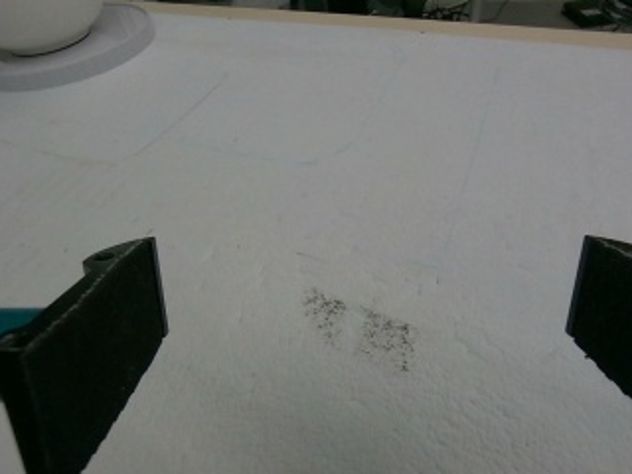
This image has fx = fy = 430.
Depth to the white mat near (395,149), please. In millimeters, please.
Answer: 263 mm
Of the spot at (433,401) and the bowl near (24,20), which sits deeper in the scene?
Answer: the bowl near (24,20)
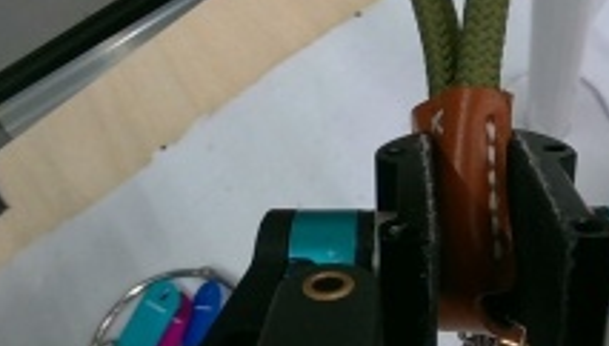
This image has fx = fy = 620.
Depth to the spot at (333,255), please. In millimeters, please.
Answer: 85 mm
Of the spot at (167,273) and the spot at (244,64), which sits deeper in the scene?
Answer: the spot at (244,64)
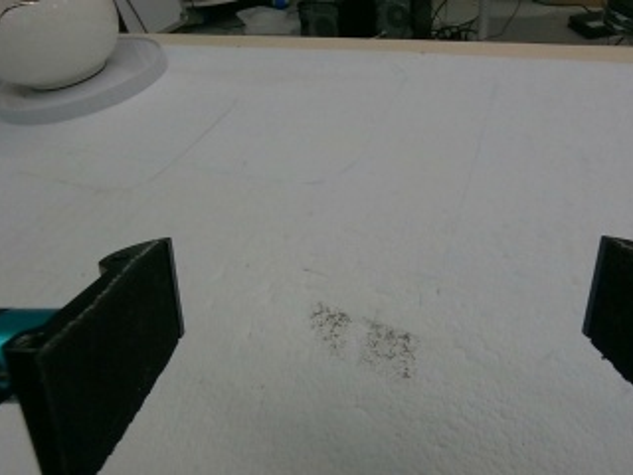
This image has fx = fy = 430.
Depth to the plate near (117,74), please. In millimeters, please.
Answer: 417 mm
